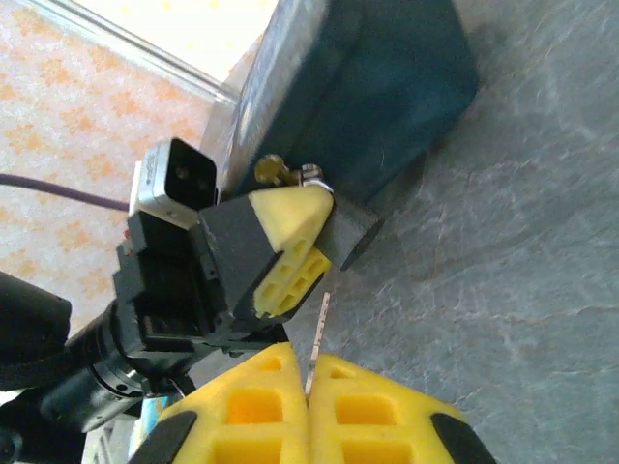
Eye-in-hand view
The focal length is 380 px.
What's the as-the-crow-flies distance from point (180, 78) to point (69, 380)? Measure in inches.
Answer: 29.8 inches
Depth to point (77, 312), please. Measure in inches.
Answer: 26.9 inches
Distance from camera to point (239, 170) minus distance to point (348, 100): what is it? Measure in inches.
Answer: 1.9 inches
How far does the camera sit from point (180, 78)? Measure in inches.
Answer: 32.3 inches
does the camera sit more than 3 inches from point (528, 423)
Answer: yes
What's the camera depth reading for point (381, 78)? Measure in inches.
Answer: 6.0 inches
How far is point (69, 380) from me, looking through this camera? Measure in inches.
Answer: 8.1 inches
